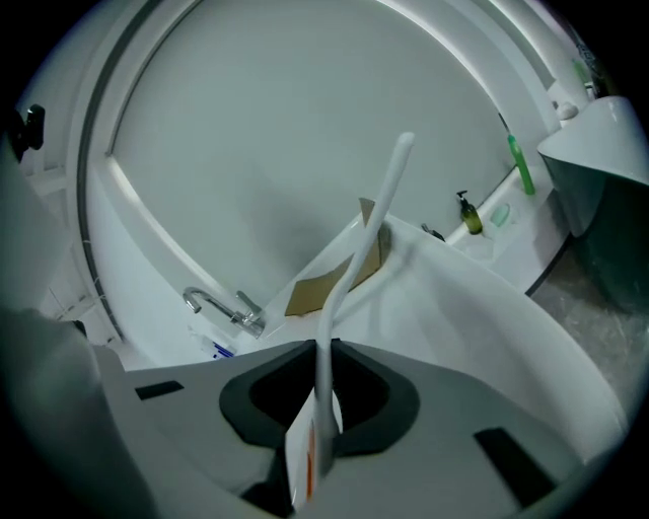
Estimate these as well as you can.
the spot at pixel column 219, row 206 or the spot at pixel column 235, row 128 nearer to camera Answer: the spot at pixel column 235, row 128
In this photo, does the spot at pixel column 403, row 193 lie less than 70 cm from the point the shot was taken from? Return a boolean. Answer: true
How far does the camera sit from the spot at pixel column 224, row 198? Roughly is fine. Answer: 51 cm
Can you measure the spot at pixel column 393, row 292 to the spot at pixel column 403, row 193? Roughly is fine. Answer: 44 cm
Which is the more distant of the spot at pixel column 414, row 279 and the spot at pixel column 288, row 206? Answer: the spot at pixel column 288, row 206
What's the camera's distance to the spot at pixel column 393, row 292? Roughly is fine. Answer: 17 cm
